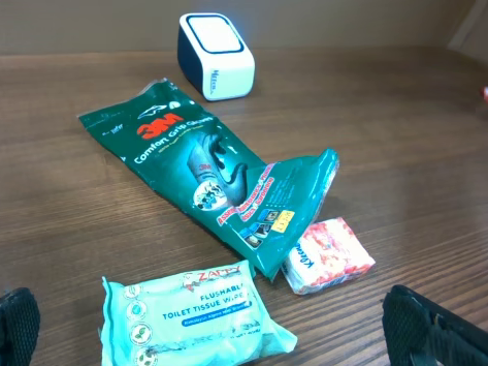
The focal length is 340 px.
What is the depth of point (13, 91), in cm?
45.0
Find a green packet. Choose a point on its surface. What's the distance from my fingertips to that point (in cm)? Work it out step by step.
Where the fingertips would meet: pixel (208, 305), depth: about 9.5 cm
Green packet: pixel (189, 324), depth: about 22.0 cm
Forward = object depth - fingertip depth = 22.0 - 9.5 = 12.5 cm
Right of the fingertips: about -1.4 cm
Down from the fingertips: about 5.7 cm
Straight-line distance = sqrt(forward^2 + right^2 + down^2) = sqrt(12.5^2 + (-1.4)^2 + 5.7^2) = 13.8 cm
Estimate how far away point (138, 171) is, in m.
0.352
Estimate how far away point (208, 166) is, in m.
0.330
